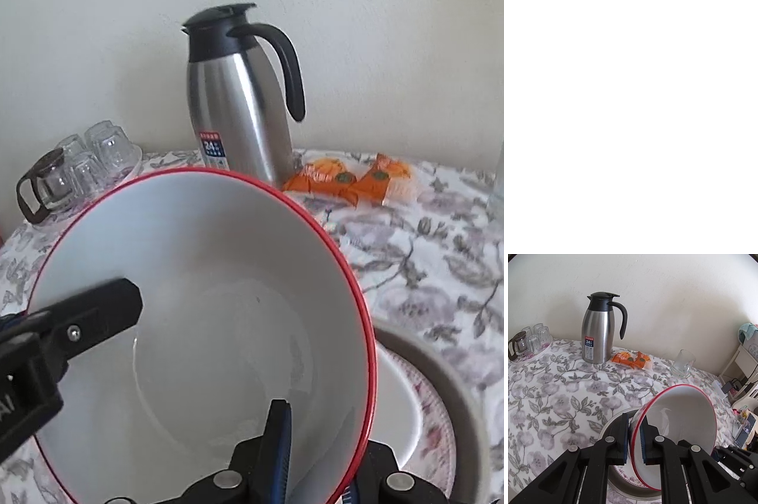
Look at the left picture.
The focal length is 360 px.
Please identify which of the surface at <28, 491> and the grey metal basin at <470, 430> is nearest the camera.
The grey metal basin at <470, 430>
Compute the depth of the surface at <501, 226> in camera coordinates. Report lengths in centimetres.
37.1 cm
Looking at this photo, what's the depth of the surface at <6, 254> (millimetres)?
626 mm
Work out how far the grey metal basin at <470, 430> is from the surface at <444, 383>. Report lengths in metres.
0.040 m
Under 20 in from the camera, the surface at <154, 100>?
No
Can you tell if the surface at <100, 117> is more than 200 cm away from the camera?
No
